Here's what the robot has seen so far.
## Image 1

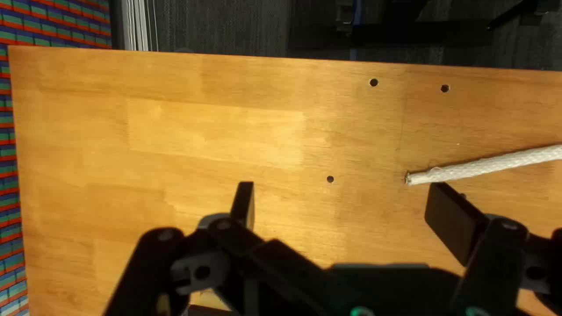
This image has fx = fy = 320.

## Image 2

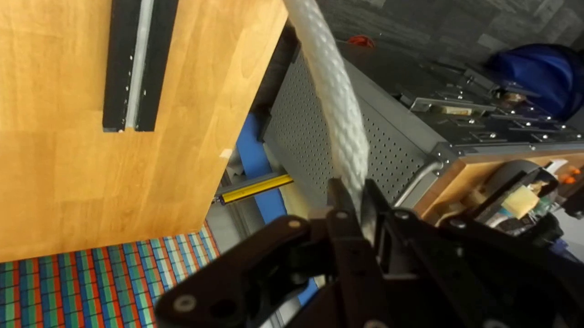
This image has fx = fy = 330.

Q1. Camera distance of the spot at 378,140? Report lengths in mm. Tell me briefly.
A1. Around 1056 mm.

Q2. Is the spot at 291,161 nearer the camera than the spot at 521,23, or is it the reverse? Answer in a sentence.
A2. Pretty sure it's the spot at 291,161.

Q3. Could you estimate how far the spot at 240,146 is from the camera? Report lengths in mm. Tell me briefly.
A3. Approximately 1617 mm.

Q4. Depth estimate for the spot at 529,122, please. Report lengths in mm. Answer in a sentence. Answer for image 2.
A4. That's 1484 mm.

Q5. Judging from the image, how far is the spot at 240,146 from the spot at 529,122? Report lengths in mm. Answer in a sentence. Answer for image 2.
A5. It's about 1309 mm.

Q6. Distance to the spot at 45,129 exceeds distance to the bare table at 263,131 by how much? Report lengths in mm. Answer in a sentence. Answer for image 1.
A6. That's about 81 mm.

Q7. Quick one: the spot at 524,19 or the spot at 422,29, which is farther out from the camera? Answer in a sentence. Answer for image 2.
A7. I'd go with the spot at 524,19.

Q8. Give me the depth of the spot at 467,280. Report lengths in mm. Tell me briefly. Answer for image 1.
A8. Approximately 79 mm.

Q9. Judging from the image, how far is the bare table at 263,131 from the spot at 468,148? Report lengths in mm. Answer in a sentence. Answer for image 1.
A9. It comes to 253 mm.

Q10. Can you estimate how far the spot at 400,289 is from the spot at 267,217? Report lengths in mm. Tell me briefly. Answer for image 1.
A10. ~374 mm

